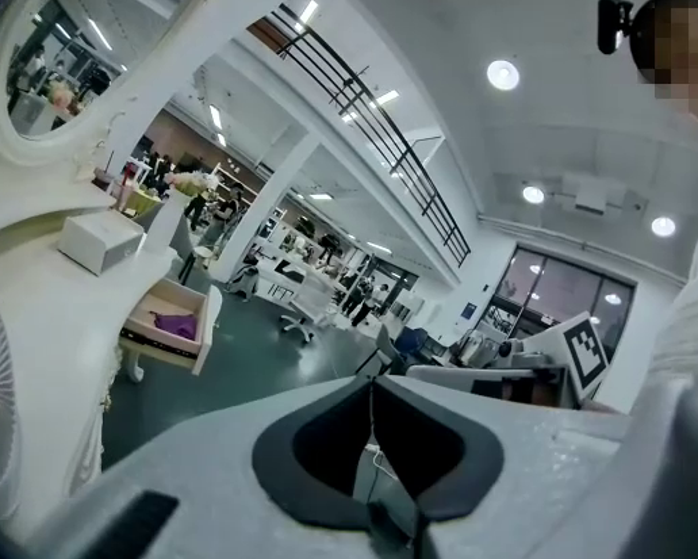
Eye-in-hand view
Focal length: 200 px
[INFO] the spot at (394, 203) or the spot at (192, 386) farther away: the spot at (394, 203)
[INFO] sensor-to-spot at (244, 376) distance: 149 cm
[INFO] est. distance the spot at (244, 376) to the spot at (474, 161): 587 cm
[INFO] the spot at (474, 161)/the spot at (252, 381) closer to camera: the spot at (252, 381)
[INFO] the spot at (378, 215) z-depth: 409 cm
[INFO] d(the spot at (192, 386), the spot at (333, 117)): 340 cm
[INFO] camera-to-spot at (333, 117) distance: 247 cm
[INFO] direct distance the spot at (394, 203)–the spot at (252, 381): 343 cm
